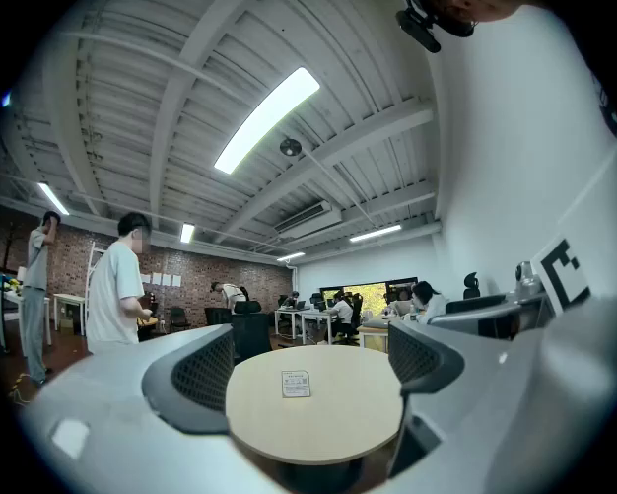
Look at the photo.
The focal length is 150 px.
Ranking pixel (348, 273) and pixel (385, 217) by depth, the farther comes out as pixel (348, 273).
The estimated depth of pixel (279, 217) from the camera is 3.4 metres.
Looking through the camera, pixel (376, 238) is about 3.8 metres away.
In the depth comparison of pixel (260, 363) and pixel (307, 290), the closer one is pixel (260, 363).
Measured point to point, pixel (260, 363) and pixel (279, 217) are 3.0 metres apart.
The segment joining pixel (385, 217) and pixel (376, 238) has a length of 0.6 metres.
